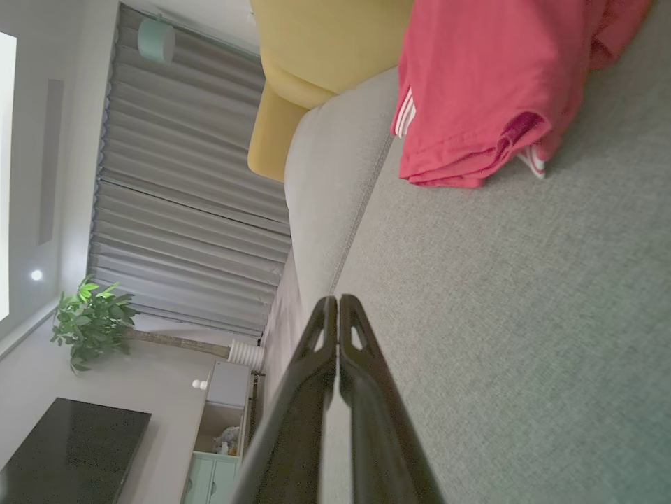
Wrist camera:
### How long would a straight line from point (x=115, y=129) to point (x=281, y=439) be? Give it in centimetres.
404.3 cm

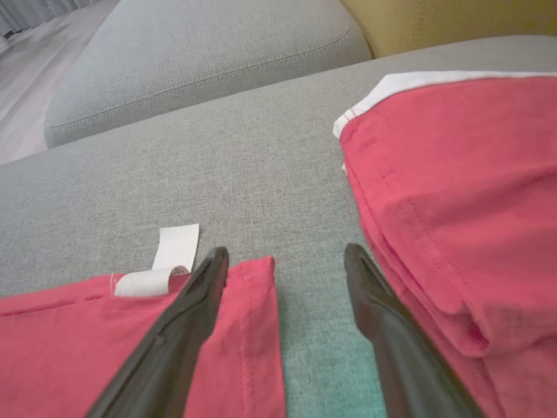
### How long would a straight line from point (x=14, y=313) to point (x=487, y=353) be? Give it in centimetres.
22.5 cm

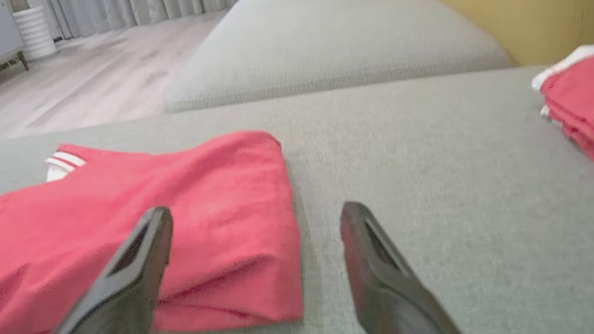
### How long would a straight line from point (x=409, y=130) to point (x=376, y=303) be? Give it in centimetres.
26.8 cm

